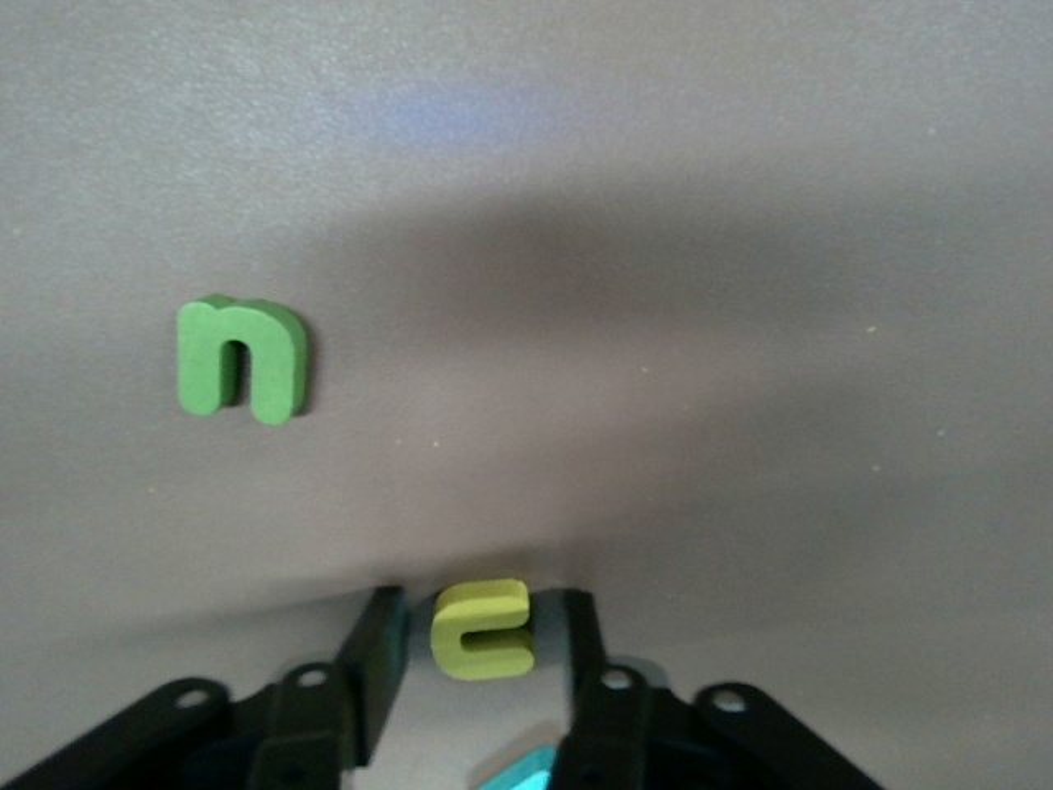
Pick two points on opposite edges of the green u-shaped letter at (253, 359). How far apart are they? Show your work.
Real span ≈ 2.5 cm
Edges: (178, 359), (306, 359)
Span in pixels = 306 - 178 = 128 px
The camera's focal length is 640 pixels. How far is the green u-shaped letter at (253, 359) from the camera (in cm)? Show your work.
Distance = focal length * real span / span in pixels = 640 * 2.5 / 128 = 12.5 cm
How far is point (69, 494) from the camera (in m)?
0.143
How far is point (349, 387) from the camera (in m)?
0.139
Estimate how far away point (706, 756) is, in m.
0.103
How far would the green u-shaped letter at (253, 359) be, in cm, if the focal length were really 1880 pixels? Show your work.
Distance = focal length * real span / span in pixels = 1880 * 2.5 / 128 = 36.7 cm
